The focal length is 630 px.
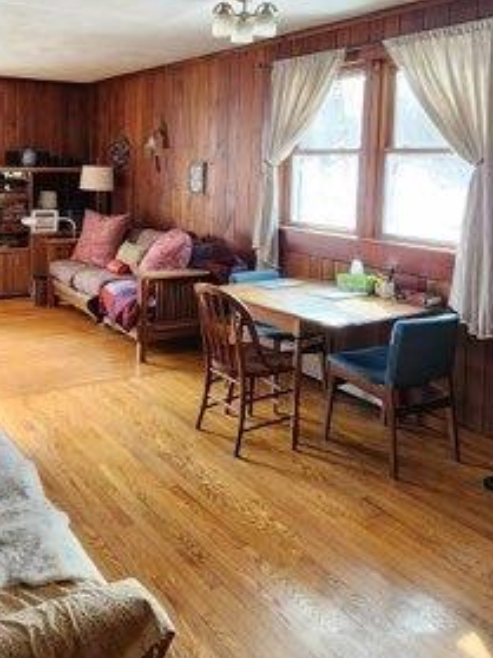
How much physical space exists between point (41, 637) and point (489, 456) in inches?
114

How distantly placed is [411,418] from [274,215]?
5.33 ft

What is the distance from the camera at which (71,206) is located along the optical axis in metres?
6.96

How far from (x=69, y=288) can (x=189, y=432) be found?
2.81 meters

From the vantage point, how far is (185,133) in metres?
5.49

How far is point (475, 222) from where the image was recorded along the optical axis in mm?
3446

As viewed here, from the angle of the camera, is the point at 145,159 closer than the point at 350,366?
No

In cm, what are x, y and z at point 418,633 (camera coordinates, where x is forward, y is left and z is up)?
(242, -51, -92)

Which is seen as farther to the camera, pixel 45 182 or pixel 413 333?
pixel 45 182

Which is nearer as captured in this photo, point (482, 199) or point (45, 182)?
point (482, 199)

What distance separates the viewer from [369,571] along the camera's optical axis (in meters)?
2.69

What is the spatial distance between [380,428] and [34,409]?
201 centimetres

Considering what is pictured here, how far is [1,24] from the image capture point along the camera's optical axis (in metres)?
3.81

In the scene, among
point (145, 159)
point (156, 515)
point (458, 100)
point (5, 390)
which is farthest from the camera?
point (145, 159)

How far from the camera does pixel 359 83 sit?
4056mm

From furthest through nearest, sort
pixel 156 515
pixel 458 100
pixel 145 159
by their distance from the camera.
pixel 145 159 > pixel 458 100 > pixel 156 515

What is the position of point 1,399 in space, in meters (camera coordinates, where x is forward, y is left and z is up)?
(3.85, 1.54, -0.43)

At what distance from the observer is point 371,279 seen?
3.95m

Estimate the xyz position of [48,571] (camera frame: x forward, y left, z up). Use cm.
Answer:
(166, 51, -59)

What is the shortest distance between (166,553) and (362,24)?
3.22m

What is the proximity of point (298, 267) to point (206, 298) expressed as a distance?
1322 millimetres

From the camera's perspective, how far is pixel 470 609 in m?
2.56

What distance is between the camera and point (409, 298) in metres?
3.87
